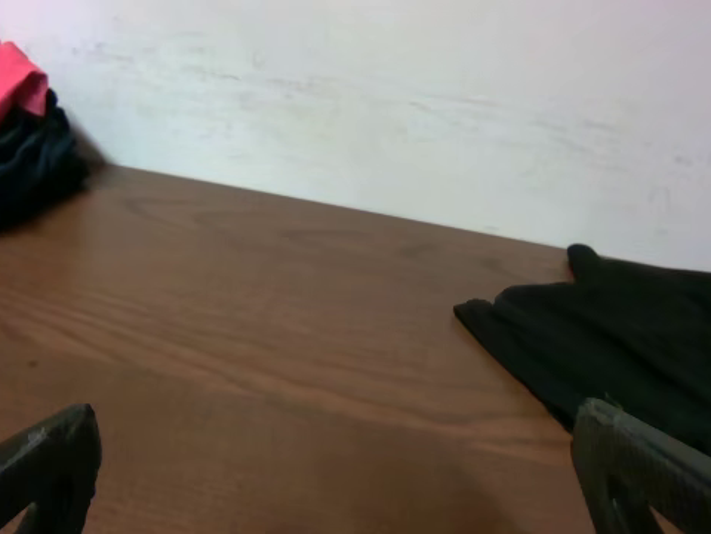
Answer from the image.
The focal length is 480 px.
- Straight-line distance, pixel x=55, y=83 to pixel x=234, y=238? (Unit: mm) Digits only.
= 347
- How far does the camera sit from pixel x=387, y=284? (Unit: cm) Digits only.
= 47.7
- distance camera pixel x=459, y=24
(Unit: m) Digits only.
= 0.506
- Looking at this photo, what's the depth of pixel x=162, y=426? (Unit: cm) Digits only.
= 29.2
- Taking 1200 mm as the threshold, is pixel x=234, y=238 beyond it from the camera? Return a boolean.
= False
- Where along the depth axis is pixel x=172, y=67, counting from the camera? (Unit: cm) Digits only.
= 57.2
